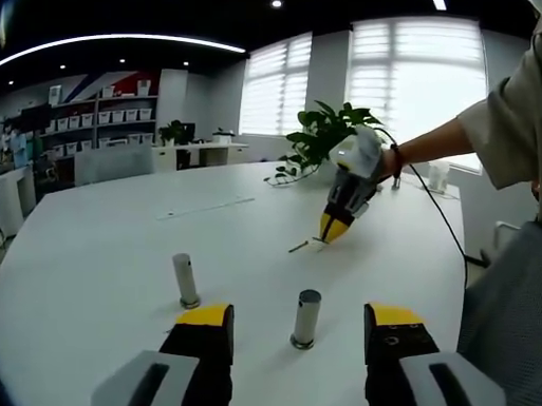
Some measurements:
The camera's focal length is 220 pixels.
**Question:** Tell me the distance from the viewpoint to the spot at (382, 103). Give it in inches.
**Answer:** Close to 85.5 in.

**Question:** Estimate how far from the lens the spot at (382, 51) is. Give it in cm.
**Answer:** About 199.3 cm from the camera.

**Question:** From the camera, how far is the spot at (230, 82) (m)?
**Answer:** I'd say 4.480 m.

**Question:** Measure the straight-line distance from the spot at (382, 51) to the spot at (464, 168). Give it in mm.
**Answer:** approx 1669 mm

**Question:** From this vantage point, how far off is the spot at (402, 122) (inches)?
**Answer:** Roughly 80.6 in from the viewpoint.

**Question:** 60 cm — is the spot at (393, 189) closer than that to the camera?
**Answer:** no

